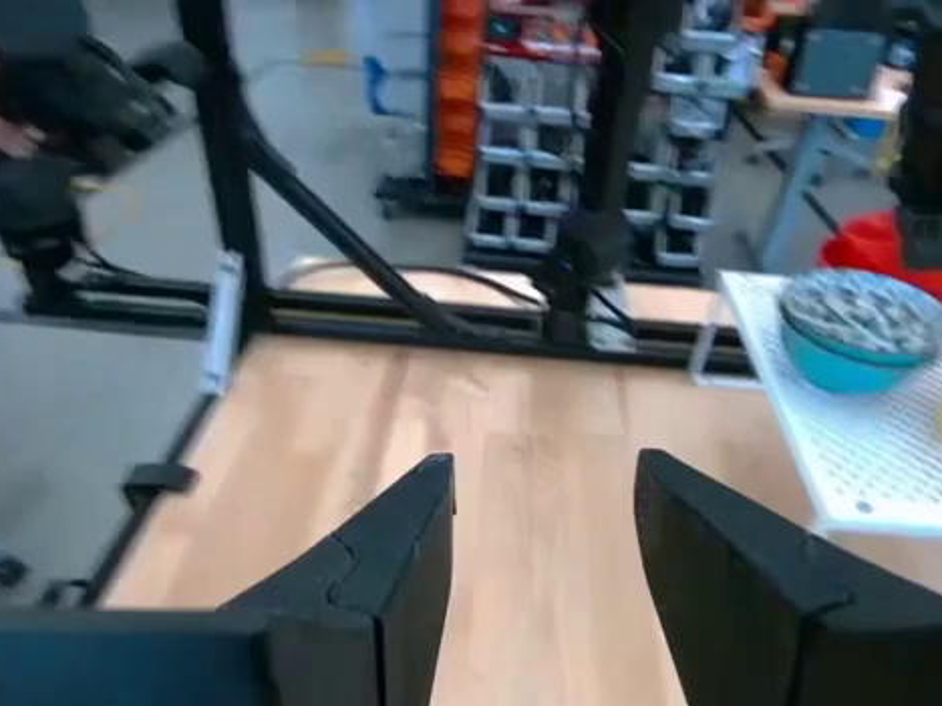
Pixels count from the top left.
- vertical error from the tool axis to the white perforated rack seen at (896, 485), wrist view: 176 millimetres down
- the white perforated rack seen at (896, 485) side relative to gripper (left/right): right
- the white perforated rack seen at (896, 485) z-depth: 441 millimetres
